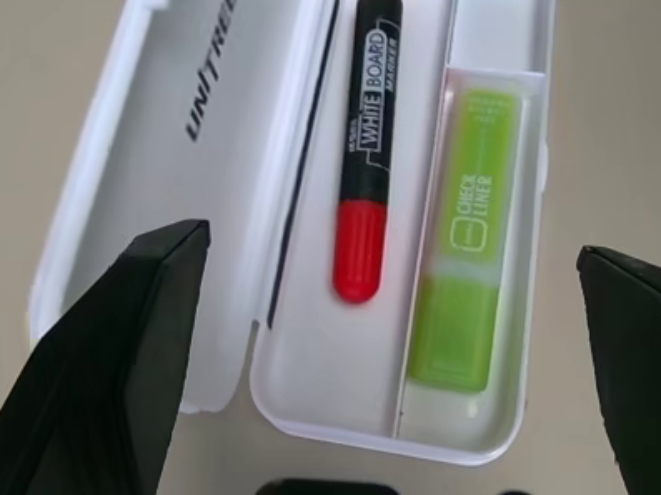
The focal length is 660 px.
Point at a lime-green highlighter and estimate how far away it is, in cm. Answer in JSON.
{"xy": [458, 290], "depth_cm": 21.4}
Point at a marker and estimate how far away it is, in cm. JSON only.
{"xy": [377, 30], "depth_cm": 25.0}
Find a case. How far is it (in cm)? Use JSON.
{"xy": [213, 124], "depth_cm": 20.3}
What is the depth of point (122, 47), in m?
0.155
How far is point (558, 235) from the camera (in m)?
0.232
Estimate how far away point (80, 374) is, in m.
0.080
